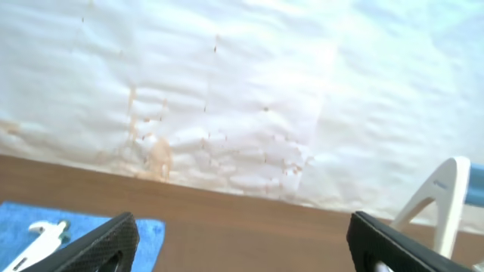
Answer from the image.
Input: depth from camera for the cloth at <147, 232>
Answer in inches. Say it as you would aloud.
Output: eighteen inches
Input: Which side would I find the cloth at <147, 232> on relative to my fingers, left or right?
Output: left
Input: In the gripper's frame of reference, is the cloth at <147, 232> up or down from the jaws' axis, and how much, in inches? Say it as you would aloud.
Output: down: eleven inches
